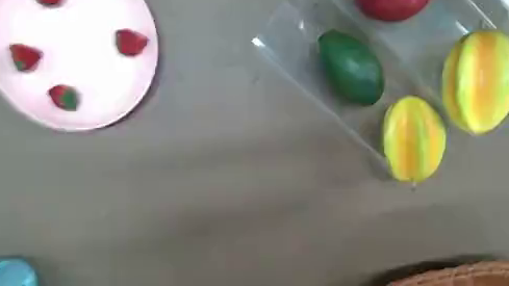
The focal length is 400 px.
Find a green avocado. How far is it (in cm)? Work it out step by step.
Location: (352, 67)
Edges: (327, 31), (375, 102)
Size in the image = √((375 - 327)² + (102 - 31)²) = 86 px
Physical size ≈ 9.7 cm
Distance = focal length · physical size / size in the image = 400 · 9.7 / 86 = 45.1 cm
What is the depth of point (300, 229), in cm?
57.6
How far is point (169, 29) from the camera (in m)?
0.493
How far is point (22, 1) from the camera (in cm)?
46.1
